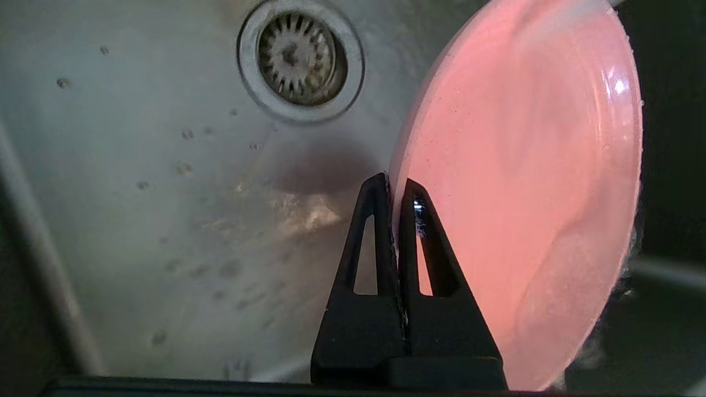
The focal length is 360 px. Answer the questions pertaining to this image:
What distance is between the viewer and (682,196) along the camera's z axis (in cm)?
30.9

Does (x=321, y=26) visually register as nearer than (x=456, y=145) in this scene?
No

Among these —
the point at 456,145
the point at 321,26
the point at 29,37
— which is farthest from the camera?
the point at 321,26

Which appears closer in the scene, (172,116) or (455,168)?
(455,168)

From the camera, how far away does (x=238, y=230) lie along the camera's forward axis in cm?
28.3

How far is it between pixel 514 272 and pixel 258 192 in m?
0.195

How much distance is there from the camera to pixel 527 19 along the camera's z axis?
0.150 m

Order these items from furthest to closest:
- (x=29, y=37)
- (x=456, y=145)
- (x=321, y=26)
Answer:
(x=321, y=26) → (x=29, y=37) → (x=456, y=145)

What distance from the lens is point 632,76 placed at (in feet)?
0.609

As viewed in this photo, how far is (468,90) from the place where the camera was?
150 millimetres

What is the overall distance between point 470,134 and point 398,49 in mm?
209

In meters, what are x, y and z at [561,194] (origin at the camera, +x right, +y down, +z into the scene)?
(0.116, -0.004, 0.200)

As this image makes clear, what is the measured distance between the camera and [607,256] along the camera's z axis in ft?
0.674

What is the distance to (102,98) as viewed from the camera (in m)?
0.245

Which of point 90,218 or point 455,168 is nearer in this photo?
point 455,168

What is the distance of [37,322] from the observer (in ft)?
0.733

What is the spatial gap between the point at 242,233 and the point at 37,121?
15.0 centimetres

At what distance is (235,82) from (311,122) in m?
0.067

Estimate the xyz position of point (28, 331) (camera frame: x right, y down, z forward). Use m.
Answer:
(-0.195, 0.078, 0.213)

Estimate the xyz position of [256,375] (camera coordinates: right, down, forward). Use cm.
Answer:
(-8.1, 14.3, 29.5)

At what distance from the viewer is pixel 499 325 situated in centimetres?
19.1

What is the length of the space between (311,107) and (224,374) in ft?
0.749

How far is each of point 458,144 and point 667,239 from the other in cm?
30.3
